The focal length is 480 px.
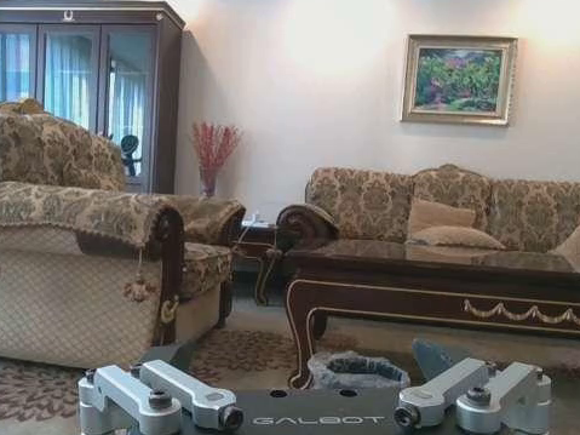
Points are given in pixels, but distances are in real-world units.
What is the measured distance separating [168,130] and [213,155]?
16.18 inches

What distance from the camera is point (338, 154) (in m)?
3.809

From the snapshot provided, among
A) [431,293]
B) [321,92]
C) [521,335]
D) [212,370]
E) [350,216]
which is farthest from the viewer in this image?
[321,92]

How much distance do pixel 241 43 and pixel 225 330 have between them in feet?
8.097

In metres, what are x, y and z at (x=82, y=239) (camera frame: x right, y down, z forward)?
(-0.652, 0.069, 1.479)

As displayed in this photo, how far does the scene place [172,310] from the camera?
5.495 feet

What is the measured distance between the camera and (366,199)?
346.7cm

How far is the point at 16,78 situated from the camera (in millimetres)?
3753

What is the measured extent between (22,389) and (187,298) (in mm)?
644

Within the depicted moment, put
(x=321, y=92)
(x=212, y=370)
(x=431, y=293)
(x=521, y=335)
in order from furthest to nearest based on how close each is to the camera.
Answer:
(x=321, y=92) > (x=521, y=335) > (x=212, y=370) > (x=431, y=293)

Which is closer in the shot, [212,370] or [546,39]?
[212,370]

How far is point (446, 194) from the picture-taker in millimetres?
3423

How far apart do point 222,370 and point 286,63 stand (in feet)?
8.910

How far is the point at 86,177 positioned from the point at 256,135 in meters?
1.969

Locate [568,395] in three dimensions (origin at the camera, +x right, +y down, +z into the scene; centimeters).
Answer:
(108.6, 69.5, 184.3)

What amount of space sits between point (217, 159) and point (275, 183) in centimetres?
50.1

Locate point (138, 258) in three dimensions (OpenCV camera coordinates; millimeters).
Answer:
(-484, 132, 1506)

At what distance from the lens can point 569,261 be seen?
2041mm

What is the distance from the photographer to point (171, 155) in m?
3.884

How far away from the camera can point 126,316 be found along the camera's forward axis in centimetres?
161.2

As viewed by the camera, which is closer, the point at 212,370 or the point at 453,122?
the point at 212,370

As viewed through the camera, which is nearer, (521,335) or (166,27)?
(521,335)

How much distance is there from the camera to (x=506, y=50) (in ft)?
11.873
